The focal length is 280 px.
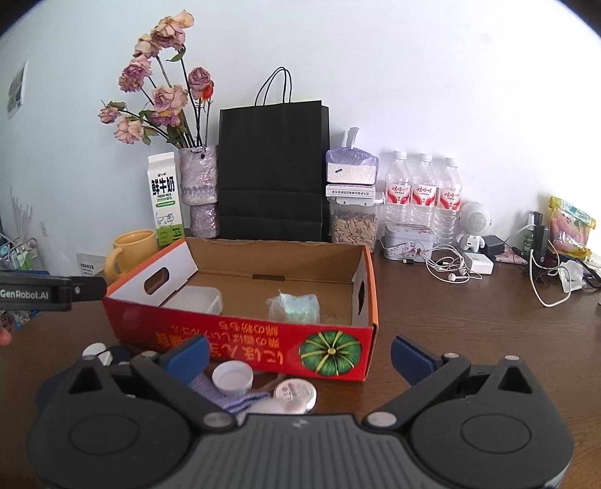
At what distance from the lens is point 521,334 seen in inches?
12.54

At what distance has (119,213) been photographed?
35.11 inches

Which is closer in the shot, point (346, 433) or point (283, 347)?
point (346, 433)

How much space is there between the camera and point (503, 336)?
0.323m

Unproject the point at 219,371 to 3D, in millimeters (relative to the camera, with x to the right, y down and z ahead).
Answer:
(-84, 103, 265)

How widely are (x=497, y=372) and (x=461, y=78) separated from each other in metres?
0.725

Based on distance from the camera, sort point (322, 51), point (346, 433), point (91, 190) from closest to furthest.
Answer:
point (346, 433) < point (322, 51) < point (91, 190)

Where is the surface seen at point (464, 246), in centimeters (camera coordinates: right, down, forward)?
(40.0, -6.2, 60.0)

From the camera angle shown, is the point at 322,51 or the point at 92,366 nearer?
the point at 92,366

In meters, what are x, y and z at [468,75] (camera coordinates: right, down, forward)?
(0.410, -0.480, 0.464)

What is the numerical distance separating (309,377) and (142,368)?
0.233 m

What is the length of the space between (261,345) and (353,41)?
2.291 feet

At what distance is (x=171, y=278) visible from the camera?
1.433ft

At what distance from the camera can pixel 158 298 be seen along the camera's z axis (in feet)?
1.303

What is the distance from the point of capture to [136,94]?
678 mm

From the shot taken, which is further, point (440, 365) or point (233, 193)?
point (233, 193)

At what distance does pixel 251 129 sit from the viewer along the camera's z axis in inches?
22.44

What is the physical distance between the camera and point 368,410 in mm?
240

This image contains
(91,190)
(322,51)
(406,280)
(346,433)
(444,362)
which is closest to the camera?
(346,433)

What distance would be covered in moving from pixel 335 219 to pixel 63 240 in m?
1.423

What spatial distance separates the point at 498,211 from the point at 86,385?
0.804 m

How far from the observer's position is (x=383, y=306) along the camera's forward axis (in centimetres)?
41.0

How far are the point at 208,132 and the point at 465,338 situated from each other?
77.6cm
